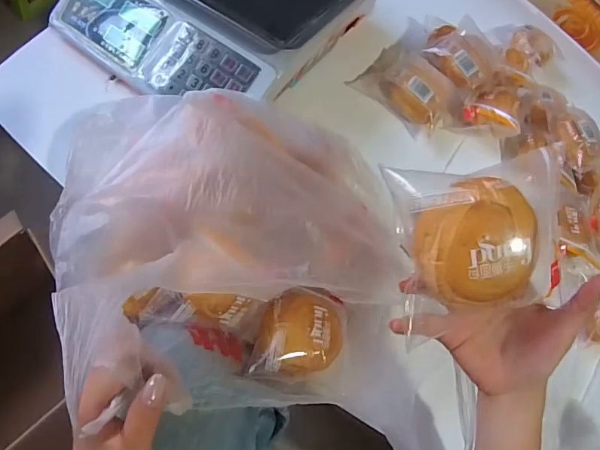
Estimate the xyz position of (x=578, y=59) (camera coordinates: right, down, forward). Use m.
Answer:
(0.609, -0.374, 0.845)

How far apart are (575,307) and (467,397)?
0.424 feet

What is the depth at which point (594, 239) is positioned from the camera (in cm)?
54.7

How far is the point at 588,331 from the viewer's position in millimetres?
521

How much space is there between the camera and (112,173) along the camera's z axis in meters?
0.361

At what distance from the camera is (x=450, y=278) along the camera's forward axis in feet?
0.798

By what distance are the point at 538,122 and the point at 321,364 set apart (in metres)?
0.477

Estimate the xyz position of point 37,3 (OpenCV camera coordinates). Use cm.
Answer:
(-76.4, -62.3, 106.0)

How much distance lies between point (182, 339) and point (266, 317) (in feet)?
0.280

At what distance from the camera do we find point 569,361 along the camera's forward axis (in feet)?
1.656

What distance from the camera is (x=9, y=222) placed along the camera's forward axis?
2.198ft

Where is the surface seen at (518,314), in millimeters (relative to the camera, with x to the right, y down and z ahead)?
(149, 62, 290)

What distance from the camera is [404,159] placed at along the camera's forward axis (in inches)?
21.67

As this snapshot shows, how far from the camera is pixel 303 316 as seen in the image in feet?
1.351

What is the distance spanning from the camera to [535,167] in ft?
1.874
